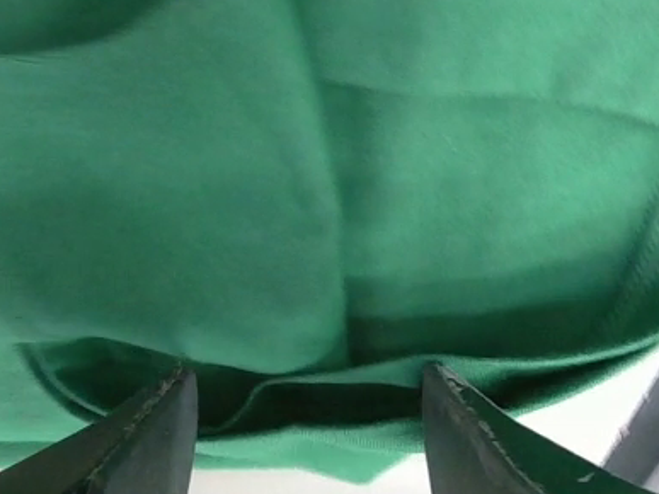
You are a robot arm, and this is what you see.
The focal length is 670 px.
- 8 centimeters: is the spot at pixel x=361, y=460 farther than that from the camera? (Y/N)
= Y
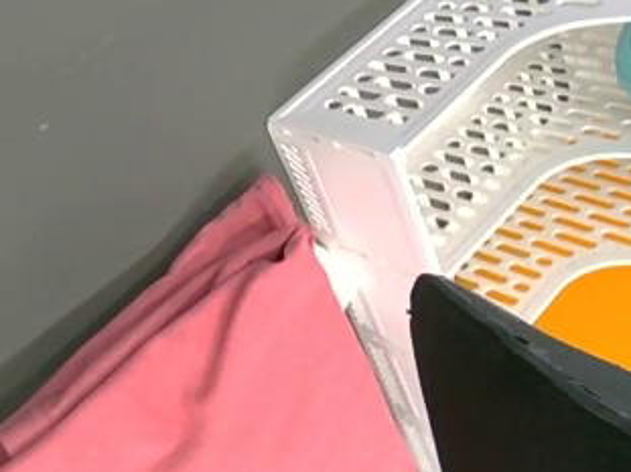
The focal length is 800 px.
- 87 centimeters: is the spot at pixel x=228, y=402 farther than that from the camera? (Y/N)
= N
